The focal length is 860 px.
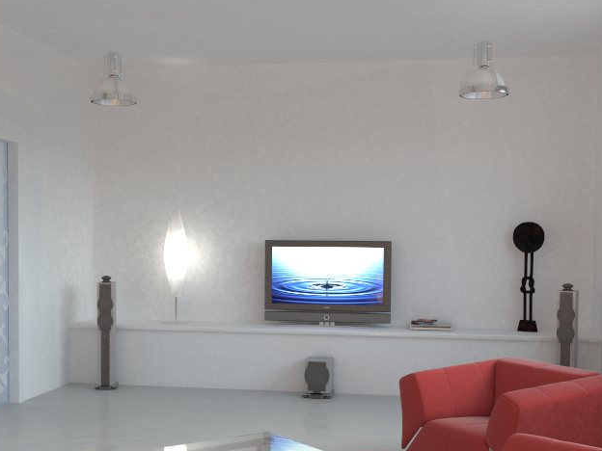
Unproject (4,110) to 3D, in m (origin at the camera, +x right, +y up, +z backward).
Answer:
(-2.71, 1.05, -7.86)

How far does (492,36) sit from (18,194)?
4691 mm

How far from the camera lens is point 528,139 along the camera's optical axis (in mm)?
9040

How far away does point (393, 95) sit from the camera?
365 inches

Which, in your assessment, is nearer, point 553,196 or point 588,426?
point 588,426

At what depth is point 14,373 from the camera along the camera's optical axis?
8.05 metres

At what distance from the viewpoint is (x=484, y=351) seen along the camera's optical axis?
8.49m

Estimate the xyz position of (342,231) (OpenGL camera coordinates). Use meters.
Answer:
(0.45, -0.07, -9.35)

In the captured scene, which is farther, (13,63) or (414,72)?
(414,72)

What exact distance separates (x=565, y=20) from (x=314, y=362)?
3.90 meters

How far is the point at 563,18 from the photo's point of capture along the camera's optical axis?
749 centimetres

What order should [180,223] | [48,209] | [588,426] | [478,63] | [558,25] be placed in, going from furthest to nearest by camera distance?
[180,223] → [48,209] → [558,25] → [478,63] → [588,426]

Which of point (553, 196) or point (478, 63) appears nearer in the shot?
point (478, 63)

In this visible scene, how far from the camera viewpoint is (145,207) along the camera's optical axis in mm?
9722

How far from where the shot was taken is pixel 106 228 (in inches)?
386

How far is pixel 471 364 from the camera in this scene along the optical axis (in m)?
6.02

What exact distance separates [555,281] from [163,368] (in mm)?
4232

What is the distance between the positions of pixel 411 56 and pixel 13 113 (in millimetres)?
4036

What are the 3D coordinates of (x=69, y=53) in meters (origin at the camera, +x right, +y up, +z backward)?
(-2.41, 1.79, -9.04)

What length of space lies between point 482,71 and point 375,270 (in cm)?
302

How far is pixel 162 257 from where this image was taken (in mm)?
9679

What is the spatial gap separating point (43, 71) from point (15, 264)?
78.6 inches

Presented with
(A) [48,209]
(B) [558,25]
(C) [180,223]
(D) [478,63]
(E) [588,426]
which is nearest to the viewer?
(E) [588,426]
